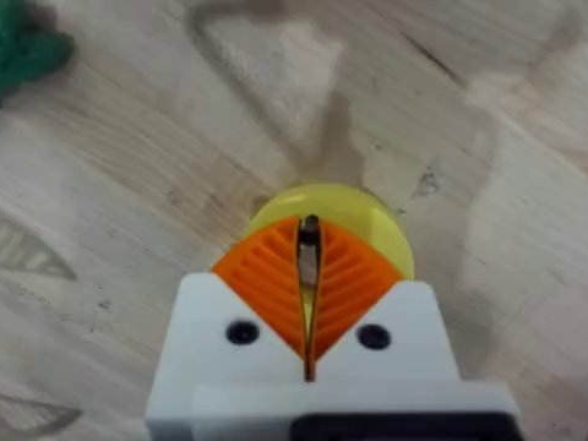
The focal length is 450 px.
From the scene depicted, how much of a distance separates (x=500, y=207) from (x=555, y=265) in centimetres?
4.6

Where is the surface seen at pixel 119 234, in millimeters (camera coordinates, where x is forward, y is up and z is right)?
(246, -8, -96)

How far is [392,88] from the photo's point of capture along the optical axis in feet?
0.682

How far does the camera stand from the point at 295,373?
0.423 feet

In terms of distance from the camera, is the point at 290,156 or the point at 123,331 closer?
the point at 290,156

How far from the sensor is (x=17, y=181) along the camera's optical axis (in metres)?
0.239

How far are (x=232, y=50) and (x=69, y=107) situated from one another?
87 mm

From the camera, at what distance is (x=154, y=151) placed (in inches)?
8.94

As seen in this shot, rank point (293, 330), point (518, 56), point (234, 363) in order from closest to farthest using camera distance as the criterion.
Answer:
point (234, 363)
point (293, 330)
point (518, 56)

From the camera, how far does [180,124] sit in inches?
8.70

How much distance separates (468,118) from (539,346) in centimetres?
13.9

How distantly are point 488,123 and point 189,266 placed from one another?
0.171m

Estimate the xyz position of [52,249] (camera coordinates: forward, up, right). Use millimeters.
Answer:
(253, -16, -137)

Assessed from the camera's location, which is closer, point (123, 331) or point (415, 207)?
point (415, 207)

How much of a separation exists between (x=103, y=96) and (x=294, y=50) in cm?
9.6

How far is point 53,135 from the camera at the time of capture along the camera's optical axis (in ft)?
0.747

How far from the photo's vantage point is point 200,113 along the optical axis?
219 millimetres

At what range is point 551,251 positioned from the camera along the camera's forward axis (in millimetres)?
232

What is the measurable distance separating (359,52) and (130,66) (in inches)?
4.27

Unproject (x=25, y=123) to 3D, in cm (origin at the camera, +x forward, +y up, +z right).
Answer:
(22.6, 5.0, -13.7)

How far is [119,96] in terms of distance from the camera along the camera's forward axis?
0.218m

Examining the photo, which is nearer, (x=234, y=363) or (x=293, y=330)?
(x=234, y=363)

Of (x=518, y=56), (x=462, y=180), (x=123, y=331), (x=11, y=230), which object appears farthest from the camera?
(x=123, y=331)
